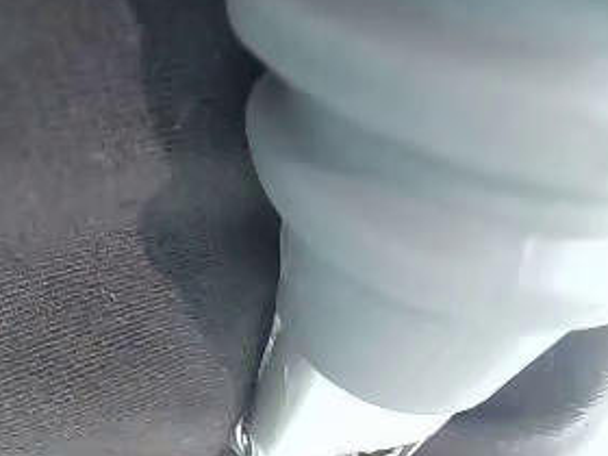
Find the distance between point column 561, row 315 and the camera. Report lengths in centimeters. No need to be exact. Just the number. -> 9
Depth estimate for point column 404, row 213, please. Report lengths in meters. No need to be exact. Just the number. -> 0.08
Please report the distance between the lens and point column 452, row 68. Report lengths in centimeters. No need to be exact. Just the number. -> 7
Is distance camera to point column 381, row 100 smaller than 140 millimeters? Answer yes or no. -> yes
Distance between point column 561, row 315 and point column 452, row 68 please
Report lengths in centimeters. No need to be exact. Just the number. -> 3
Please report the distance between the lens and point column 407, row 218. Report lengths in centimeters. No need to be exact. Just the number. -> 8
